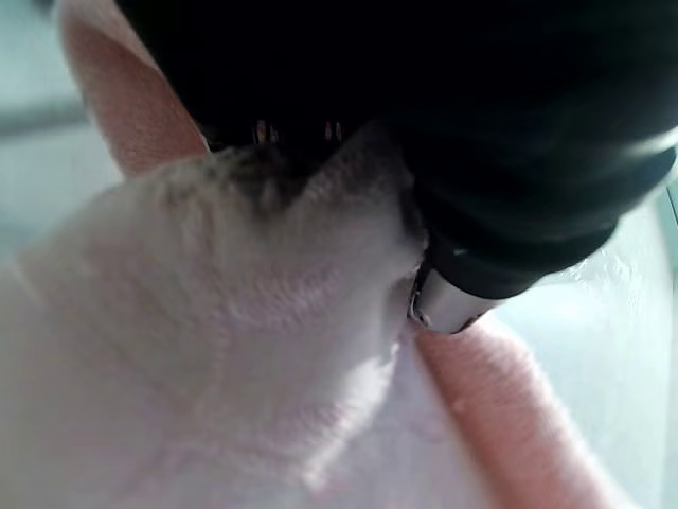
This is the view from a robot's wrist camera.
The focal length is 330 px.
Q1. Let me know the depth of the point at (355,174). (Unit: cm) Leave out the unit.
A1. 8.4

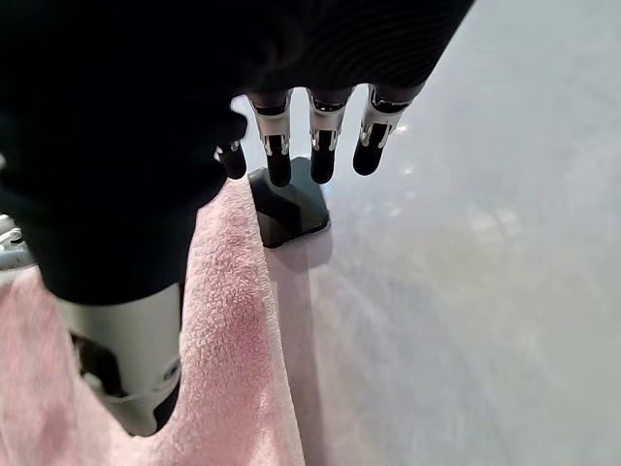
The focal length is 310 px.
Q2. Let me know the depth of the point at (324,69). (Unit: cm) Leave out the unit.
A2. 8.1

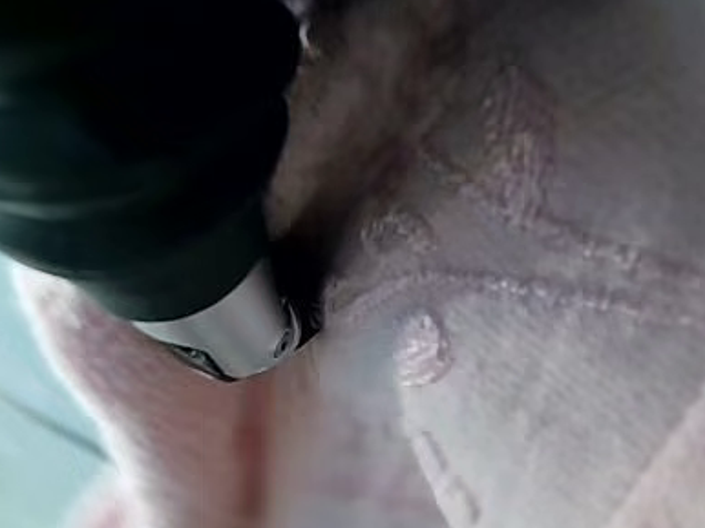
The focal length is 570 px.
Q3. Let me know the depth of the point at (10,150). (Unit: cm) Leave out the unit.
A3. 7.3

